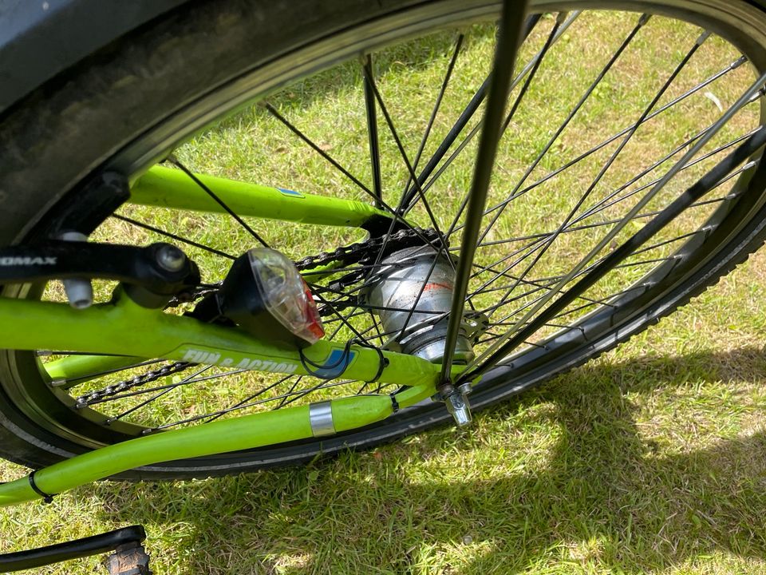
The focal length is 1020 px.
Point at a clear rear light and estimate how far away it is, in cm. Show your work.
Position in the image: (286, 294)
Edges: (256, 248), (317, 341)
Span in pixels = sqrt((317 - 256)**2 + (341 - 248)**2) = 111 px
Actual span ~ 7.3 cm
Distance = focal length * actual span / span in pixels = 1020 * 7.3 / 111 = 67.1 cm
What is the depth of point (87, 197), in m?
0.58
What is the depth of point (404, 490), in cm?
93.9
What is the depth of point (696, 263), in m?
0.91
